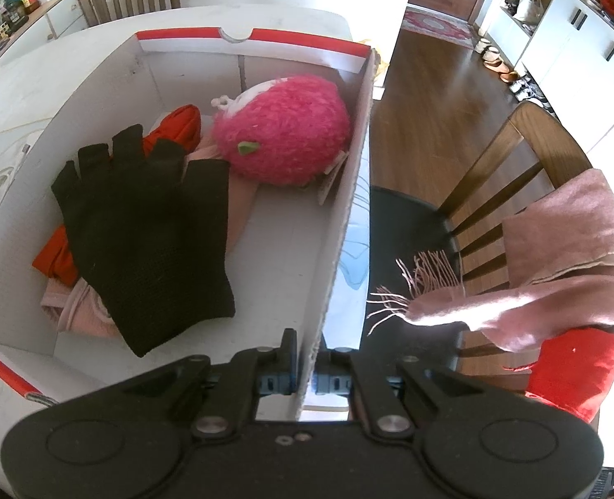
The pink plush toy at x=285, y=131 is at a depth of 18.2 centimeters.
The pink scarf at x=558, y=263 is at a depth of 31.2 centimeters.
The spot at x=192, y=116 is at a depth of 24.7 centimeters.
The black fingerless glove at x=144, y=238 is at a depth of 18.4 centimeters.
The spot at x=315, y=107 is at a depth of 18.3 centimeters.
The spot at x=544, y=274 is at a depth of 33.5 centimeters.
